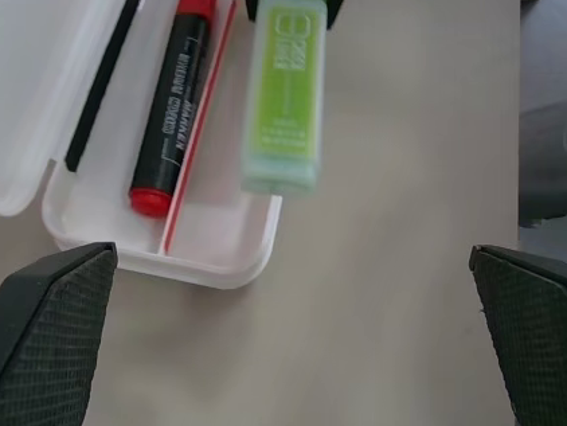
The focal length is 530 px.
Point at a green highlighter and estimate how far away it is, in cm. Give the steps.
Position in the image: (281, 159)
Endpoints: (252, 63), (323, 67)
Apparent span = sqrt((323 - 252)^2 + (67 - 63)^2) = 71 px
Physical span ≈ 2.0 cm
Depth = focal length * physical span / apparent span = 530 * 2.0 / 71 = 14.9 cm
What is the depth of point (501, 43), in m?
0.240
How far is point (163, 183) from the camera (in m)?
0.198
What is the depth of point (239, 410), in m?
0.180
